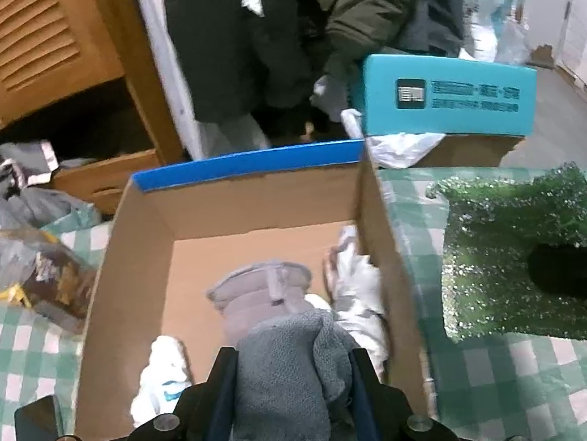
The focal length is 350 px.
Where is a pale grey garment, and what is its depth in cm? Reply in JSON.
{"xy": [259, 293], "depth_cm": 27.2}
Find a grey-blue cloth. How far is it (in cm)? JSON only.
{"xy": [287, 389], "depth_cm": 9.6}
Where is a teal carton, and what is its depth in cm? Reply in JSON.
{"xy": [446, 97], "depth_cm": 48.2}
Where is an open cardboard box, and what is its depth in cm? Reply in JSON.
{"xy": [135, 293], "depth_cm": 29.8}
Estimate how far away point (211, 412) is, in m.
0.08
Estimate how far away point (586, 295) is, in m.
0.09
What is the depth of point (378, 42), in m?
0.43
